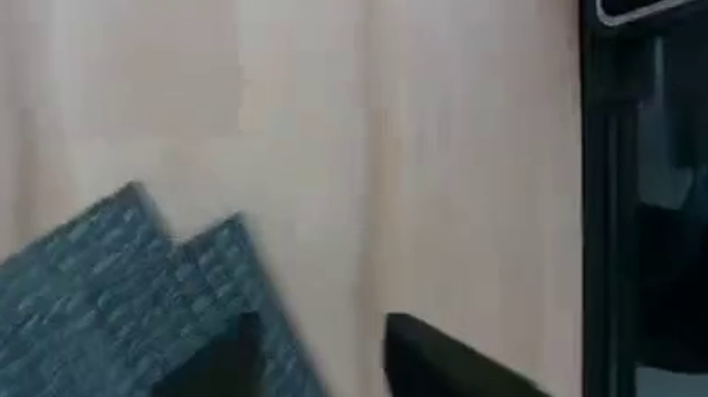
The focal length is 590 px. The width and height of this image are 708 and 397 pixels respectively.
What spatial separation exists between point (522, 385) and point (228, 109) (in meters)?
0.11

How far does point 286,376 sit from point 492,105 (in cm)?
10.0

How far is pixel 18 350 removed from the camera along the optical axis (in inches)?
5.46

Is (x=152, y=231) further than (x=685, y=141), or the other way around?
(x=685, y=141)

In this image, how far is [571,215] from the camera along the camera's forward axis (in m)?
0.19

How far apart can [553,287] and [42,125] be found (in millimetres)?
157

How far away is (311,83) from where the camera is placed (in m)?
0.17

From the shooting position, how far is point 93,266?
14.5 centimetres

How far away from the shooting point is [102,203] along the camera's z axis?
146 mm

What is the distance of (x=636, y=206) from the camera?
0.650 ft

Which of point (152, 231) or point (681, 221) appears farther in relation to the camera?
point (681, 221)

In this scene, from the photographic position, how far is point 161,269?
0.496ft

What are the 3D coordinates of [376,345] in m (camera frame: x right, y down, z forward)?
(0.006, 0.043, 0.172)

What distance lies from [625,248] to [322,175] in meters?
0.10

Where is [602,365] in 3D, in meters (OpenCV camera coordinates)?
(0.079, 0.054, 0.197)

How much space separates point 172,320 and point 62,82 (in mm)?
69

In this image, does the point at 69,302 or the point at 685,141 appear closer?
the point at 69,302

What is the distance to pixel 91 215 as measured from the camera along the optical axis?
0.475 feet

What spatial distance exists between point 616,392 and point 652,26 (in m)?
0.11

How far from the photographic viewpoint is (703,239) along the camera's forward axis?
0.643 ft

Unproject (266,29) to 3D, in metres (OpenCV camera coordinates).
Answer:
(-0.024, -0.046, 0.161)
